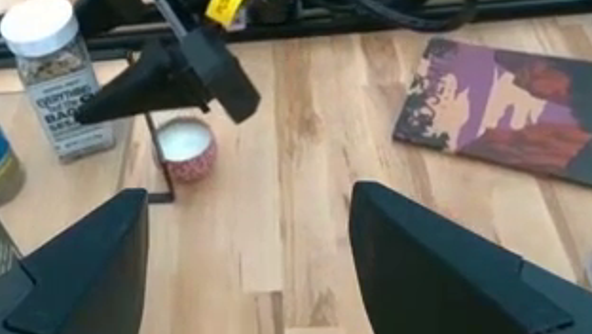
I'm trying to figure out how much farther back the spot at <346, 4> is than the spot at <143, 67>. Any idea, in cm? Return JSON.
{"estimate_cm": 38.9}

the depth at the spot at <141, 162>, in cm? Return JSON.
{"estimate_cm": 60.7}

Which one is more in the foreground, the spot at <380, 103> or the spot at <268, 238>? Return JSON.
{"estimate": "spot at <268, 238>"}

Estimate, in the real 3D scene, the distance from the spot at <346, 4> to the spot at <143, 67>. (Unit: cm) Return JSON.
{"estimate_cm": 43.7}

